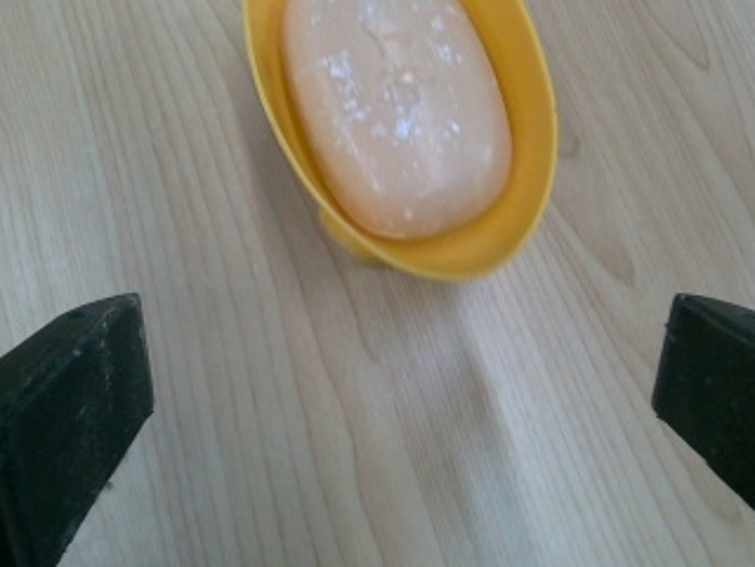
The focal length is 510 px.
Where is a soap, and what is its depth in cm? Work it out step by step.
Pixel: (390, 76)
Opposite edges: (305, 136), (493, 74)
Size in pixels = sqrt((493 - 305)**2 + (136 - 74)**2) = 198 px
Physical size ~ 5.5 cm
Distance from the camera = focal length * physical size / size in pixels = 510 * 5.5 / 198 = 14.2 cm
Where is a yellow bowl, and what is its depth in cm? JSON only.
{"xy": [470, 251], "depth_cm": 14.0}
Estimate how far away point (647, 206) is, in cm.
18.6
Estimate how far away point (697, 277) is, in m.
0.18
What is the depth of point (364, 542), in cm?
16.4
